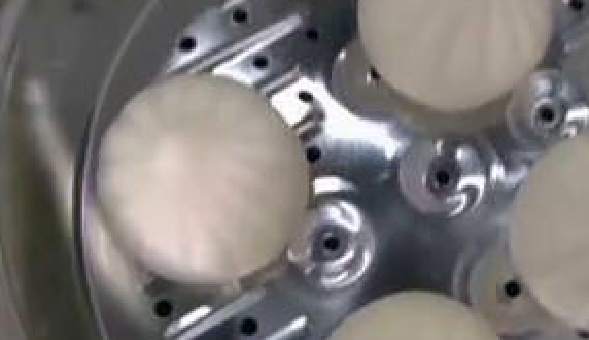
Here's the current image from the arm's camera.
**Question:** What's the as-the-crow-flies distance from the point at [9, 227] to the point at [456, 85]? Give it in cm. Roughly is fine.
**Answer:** Around 16 centimeters

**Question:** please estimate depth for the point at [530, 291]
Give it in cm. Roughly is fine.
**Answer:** Around 24 centimeters

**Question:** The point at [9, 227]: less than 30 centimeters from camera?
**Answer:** Yes

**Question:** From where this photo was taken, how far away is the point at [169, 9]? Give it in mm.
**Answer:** Around 301 millimeters

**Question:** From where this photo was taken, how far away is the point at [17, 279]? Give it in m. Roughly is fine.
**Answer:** Around 0.22 meters

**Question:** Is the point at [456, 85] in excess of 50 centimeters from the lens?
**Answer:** No

